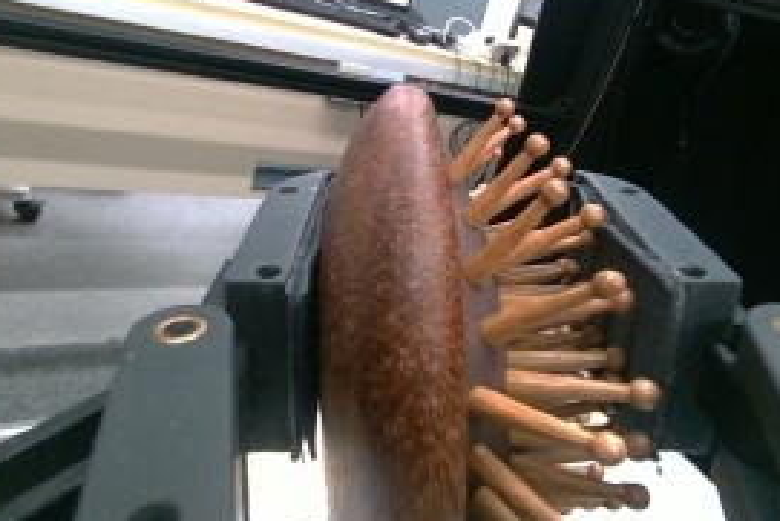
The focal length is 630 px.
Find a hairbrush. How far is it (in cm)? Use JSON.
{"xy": [398, 329], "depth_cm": 7.5}
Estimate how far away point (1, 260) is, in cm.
146.3
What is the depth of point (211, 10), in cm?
117.8
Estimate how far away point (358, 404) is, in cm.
7.5
